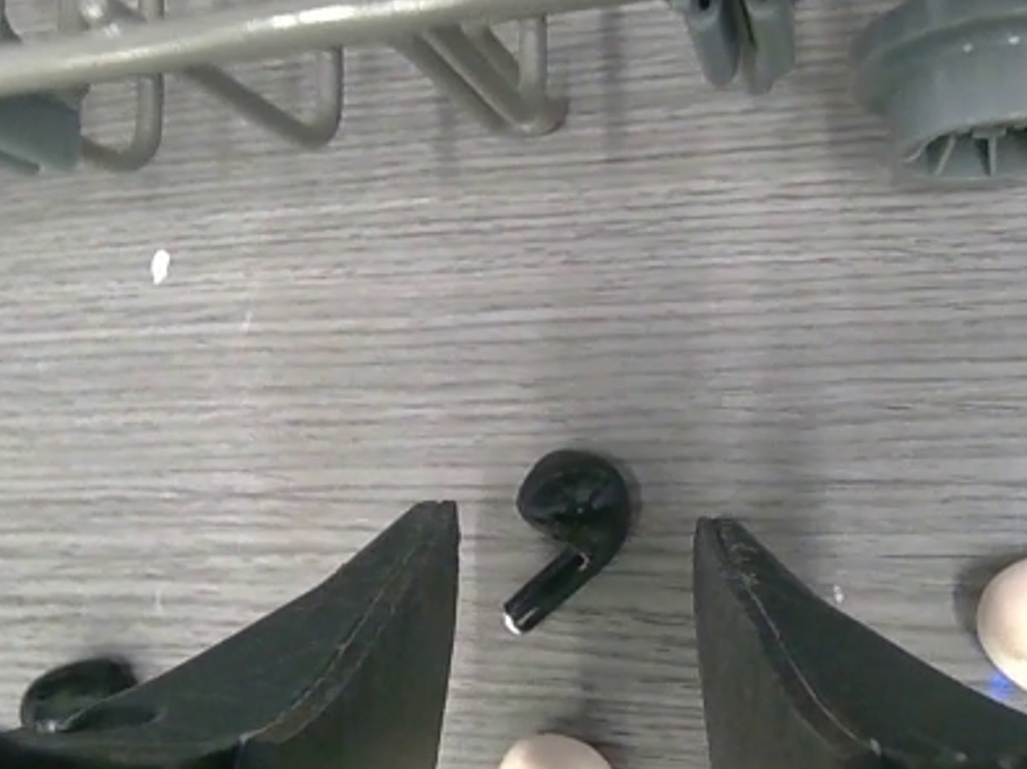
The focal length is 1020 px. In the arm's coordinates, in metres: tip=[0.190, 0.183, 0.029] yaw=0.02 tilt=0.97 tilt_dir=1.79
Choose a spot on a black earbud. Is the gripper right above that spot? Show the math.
Black earbud: pixel (572, 499)
Going straight down, the gripper lands at: (593, 545)
Error right in the image ≈ -0.003 m
Error up in the image ≈ 0.007 m
Image right, in the arm's axes = (cos(yaw), sin(yaw)) = (cos(0.02), sin(0.02)) = (1.000, 0.020)
Image up, in the arm's axes = (-sin(yaw), cos(yaw)) = (-0.020, 1.000)
Move = error right · image right + error up · image up = -0.003 · (1.000, 0.020) + 0.007 · (-0.020, 1.000) = (-0.003, 0.007) m
New position = tip + move = (0.190, 0.183) + (-0.003, 0.007) = (0.187, 0.190) m
Distance to move = √((-0.003)² + 0.007²) = 0.008 m
Lined up (within 0.02 m)? 0.008 < 0.02, so yes
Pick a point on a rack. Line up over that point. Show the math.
Rack: pixel (989, 74)
Going straight down, the gripper lands at: (593, 545)
Error right in the image ≈ 0.057 m
Error up in the image ≈ 0.059 m
Image right, in the arm's axes = (cos(yaw), sin(yaw)) = (cos(0.02), sin(0.02)) = (1.000, 0.020)
Image up, in the arm's axes = (-sin(yaw), cos(yaw)) = (-0.020, 1.000)
Move = error right · image right + error up · image up = 0.057 · (1.000, 0.020) + 0.059 · (-0.020, 1.000) = (0.056, 0.060) m
New position = tip + move = (0.190, 0.183) + (0.056, 0.060) = (0.246, 0.243) m
Distance to move = √(0.056² + 0.060²) = 0.082 m
Lined up already (within 0.02 m)? 0.082 ≥ 0.02, so no
